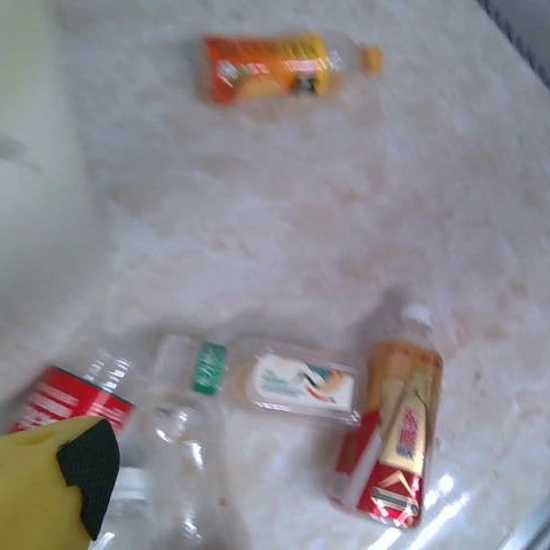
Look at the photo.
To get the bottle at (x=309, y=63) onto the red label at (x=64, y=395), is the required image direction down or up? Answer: Down
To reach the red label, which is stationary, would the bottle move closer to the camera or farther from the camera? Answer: Closer
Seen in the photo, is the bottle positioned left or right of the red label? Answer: Right
